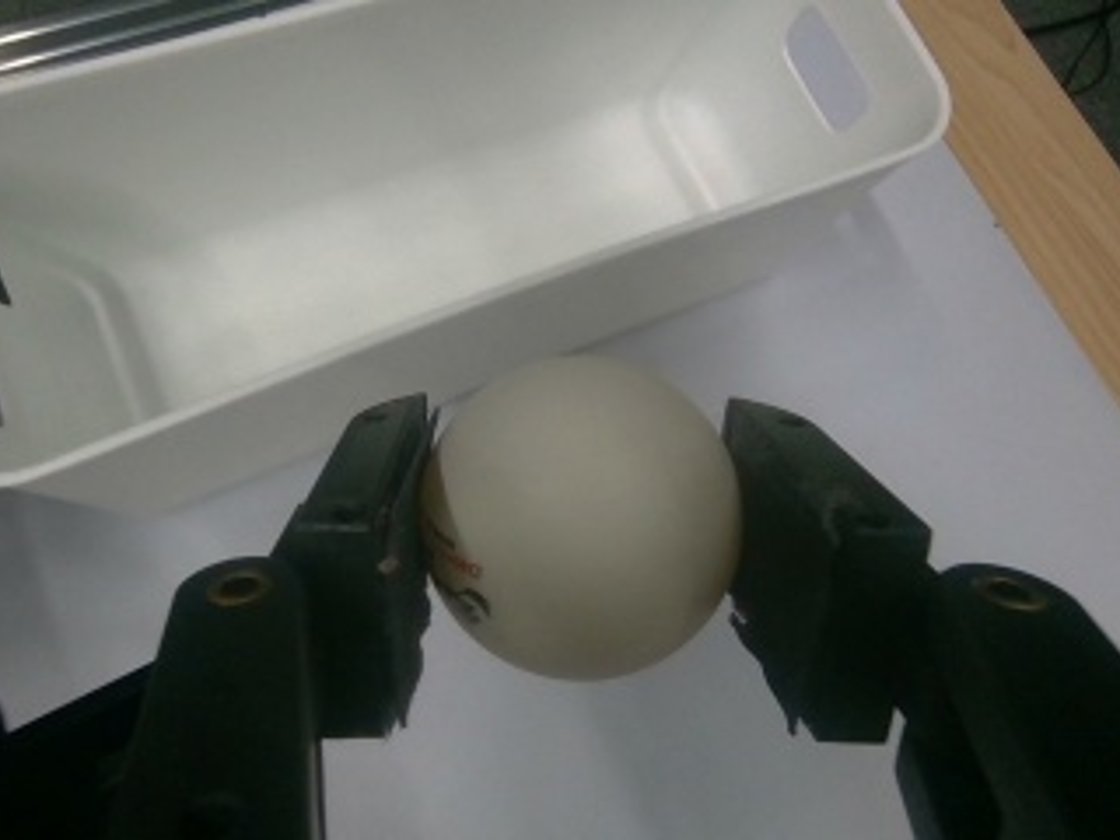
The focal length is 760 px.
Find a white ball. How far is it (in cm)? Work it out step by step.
Location: (582, 516)
Endpoints: (584, 358), (584, 680)
Size in the image = 680 - 358 = 322 px
Real size ≈ 3.8 cm
Distance = focal length * real size / size in the image = 760 * 3.8 / 322 = 9.0 cm
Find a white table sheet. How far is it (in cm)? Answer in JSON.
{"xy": [981, 351], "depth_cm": 30.5}
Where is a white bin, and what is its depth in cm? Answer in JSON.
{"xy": [285, 376], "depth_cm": 17.4}
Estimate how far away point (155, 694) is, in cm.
5.6
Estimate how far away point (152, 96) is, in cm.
20.4
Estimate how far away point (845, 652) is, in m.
0.07
